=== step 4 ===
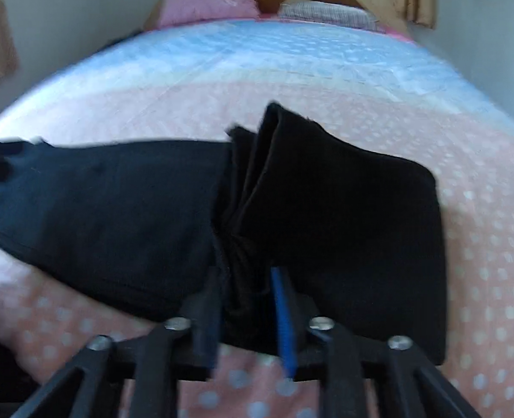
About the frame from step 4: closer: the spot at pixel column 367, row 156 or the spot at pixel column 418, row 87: The spot at pixel column 367, row 156
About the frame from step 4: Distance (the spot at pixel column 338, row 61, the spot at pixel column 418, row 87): 7.2 inches
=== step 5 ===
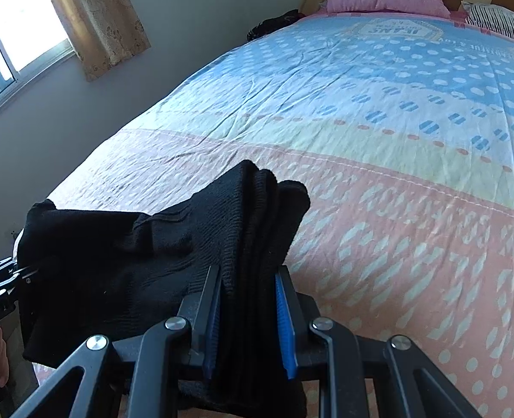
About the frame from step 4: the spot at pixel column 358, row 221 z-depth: 5.7 inches
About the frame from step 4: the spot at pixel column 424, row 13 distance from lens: 43.1 inches
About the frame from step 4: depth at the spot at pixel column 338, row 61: 19.2 inches
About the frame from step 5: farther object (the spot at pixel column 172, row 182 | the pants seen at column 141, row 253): The spot at pixel column 172, row 182
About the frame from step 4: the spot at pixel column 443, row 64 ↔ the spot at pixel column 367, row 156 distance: 38.4 inches
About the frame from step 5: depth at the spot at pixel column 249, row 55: 27.4 inches
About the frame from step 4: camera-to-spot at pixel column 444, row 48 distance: 49.8 inches
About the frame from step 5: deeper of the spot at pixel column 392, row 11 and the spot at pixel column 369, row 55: The spot at pixel column 392, row 11
